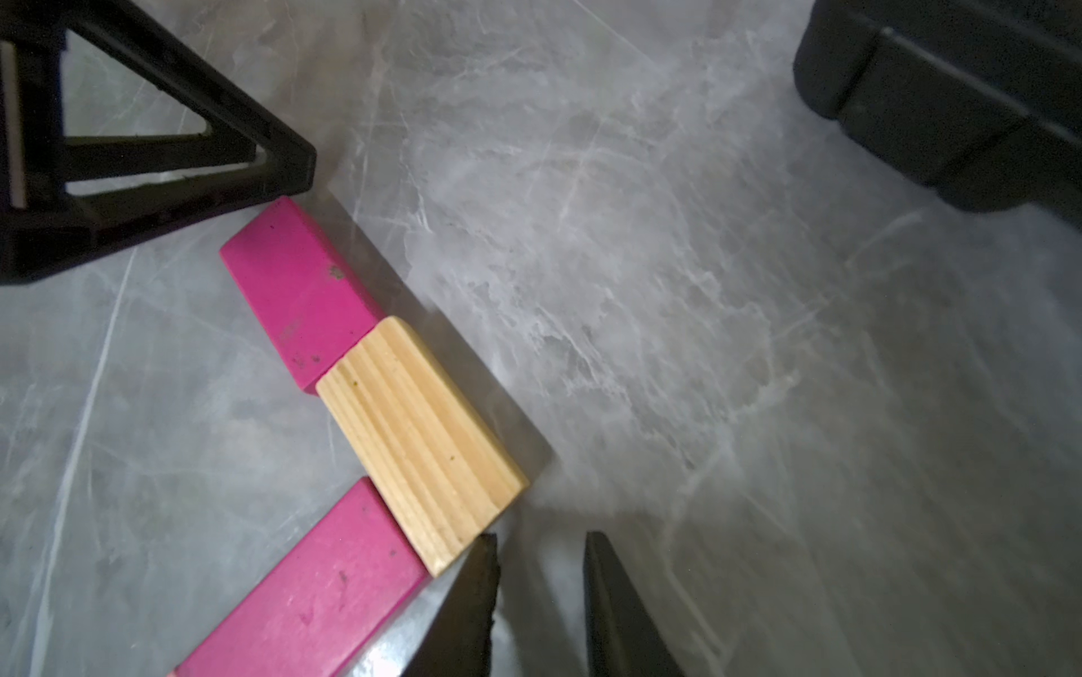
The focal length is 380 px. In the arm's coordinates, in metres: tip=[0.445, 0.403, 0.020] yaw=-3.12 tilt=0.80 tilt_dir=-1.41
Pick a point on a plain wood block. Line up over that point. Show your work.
Plain wood block: pixel (422, 440)
Where the gripper would land: (542, 550)
Gap right in the image ~ -0.029 m
Gap up in the image ~ 0.026 m
Image right, in the arm's axes = (cos(yaw), sin(yaw)) = (cos(-3.12), sin(-3.12)) = (-1.000, -0.022)
Image up, in the arm's axes = (-sin(yaw), cos(yaw)) = (0.022, -1.000)
Move = gap right * image right + gap up * image up = -0.029 * (-1.000, -0.022) + 0.026 * (0.022, -1.000) = (0.030, -0.025) m
Target = tip + move = (0.445, 0.403) + (0.030, -0.025) = (0.475, 0.378) m
Distance to move = sqrt(0.030**2 + (-0.025)**2) = 0.039 m
Lined up before moving (within 0.02 m)? 0.039 >= 0.02, so no
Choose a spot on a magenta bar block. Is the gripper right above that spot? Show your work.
Magenta bar block: pixel (298, 287)
Where the gripper would land: (542, 550)
Gap right in the image ~ -0.074 m
Gap up in the image ~ 0.069 m
Image right, in the arm's axes = (cos(yaw), sin(yaw)) = (cos(-3.12), sin(-3.12)) = (-1.000, -0.022)
Image up, in the arm's axes = (-sin(yaw), cos(yaw)) = (0.022, -1.000)
Move = gap right * image right + gap up * image up = -0.074 * (-1.000, -0.022) + 0.069 * (0.022, -1.000) = (0.076, -0.067) m
Target = tip + move = (0.445, 0.403) + (0.076, -0.067) = (0.521, 0.336) m
Distance to move = sqrt(0.076**2 + (-0.067)**2) = 0.101 m
Lined up (within 0.02 m)? 0.101 >= 0.02, so no
